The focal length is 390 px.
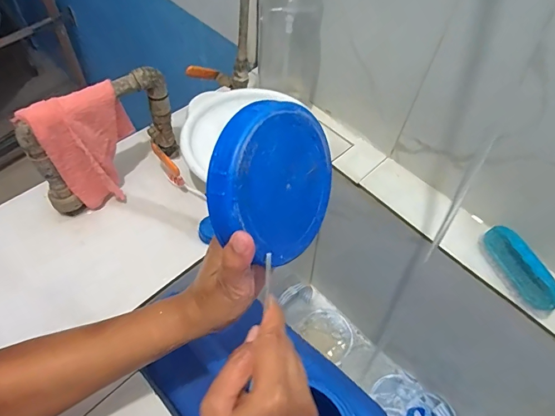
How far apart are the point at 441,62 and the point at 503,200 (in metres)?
0.205

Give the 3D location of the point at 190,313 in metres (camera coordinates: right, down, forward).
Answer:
(-0.066, 0.080, 0.293)

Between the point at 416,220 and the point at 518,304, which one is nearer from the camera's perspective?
the point at 518,304

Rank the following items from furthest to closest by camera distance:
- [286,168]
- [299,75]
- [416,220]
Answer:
[299,75] → [416,220] → [286,168]

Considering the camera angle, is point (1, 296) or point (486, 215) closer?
point (1, 296)

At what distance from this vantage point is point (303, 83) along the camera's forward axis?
682mm

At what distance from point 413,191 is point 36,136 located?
532mm

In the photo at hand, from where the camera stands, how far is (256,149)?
255 mm

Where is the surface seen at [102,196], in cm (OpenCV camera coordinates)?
(-25.5, -1.7, 56.1)

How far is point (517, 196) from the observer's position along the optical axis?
526 mm

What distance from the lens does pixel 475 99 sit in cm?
51.4

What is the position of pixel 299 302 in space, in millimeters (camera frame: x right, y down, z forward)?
(51, 222, 914)

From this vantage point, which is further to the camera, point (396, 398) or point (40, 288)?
point (396, 398)

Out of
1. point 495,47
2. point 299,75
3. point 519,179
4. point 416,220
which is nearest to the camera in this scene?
point 495,47

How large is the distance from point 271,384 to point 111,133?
41.6 centimetres

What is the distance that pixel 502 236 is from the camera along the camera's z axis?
556 millimetres

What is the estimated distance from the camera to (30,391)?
0.295 meters

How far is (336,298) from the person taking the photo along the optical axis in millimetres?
939

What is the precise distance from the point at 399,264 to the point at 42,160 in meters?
0.725

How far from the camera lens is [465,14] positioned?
0.465m

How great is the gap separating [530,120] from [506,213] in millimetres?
129

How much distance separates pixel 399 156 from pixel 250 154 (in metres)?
0.455

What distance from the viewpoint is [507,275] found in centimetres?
53.9
